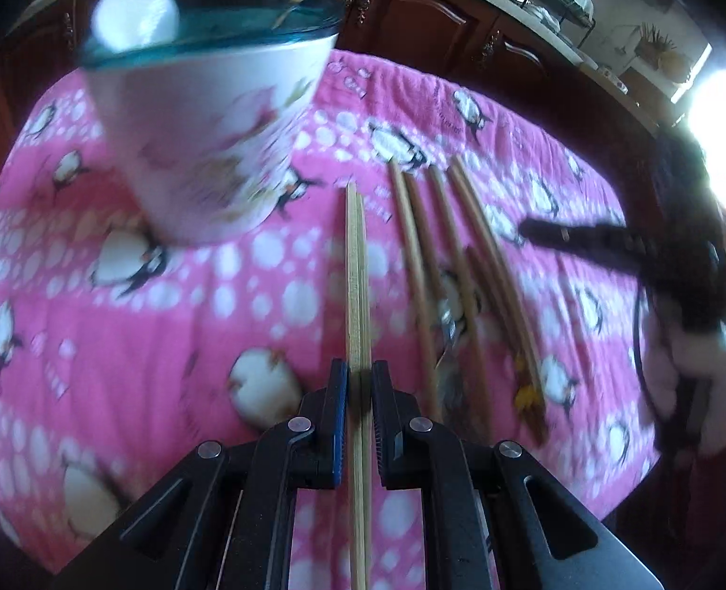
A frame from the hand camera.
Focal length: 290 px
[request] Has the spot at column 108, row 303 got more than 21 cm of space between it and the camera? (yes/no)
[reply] No
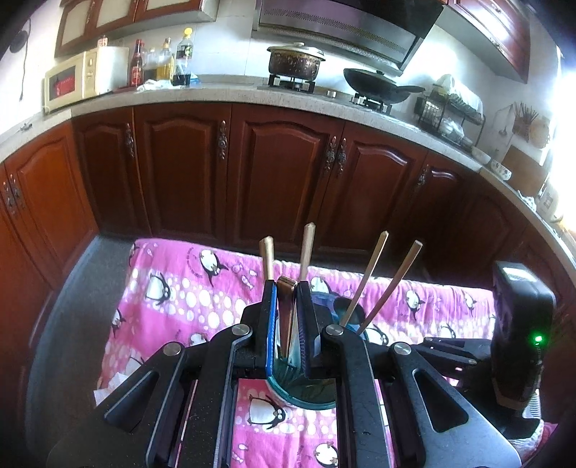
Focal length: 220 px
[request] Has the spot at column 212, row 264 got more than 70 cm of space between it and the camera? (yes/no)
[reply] No
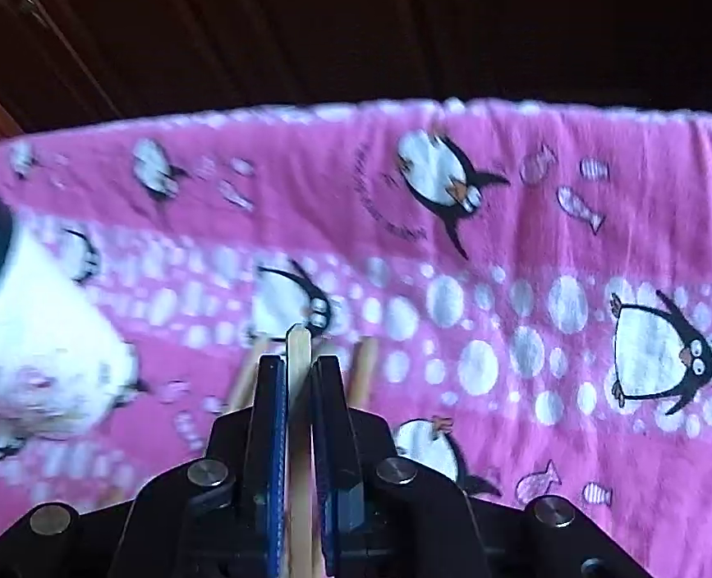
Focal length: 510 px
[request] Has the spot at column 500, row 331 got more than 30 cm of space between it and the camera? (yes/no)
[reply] No
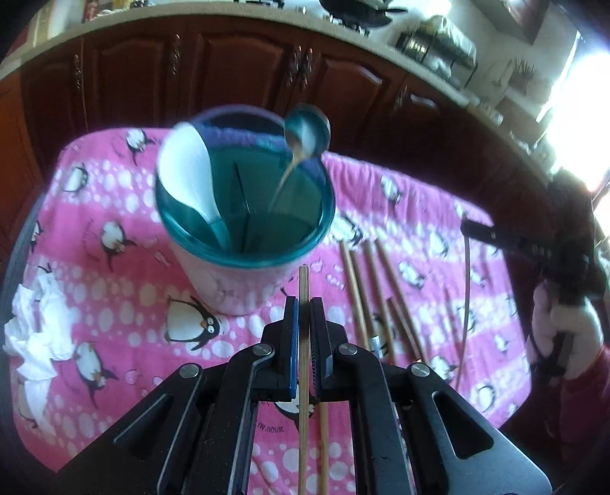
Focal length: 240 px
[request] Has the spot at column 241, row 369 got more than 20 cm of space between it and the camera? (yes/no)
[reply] No
